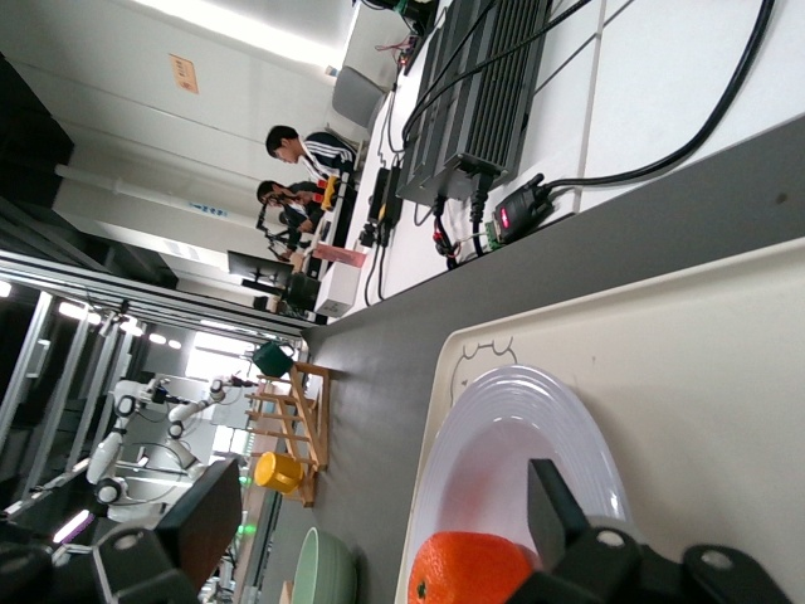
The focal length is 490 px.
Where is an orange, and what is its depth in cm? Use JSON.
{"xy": [472, 570], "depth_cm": 24.4}
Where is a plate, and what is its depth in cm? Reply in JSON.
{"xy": [503, 429], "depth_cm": 30.2}
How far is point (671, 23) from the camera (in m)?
0.30
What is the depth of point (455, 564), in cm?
24.6
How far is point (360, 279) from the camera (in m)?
1.10
